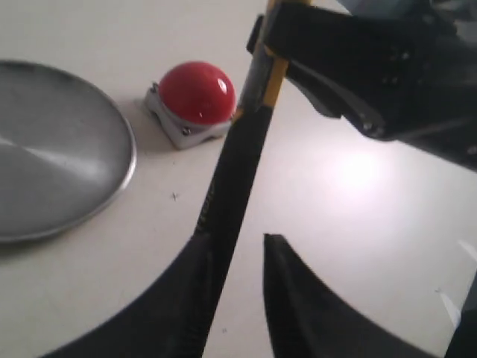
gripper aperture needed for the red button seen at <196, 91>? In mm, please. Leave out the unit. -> 85
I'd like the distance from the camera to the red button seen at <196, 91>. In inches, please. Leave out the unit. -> 15.6
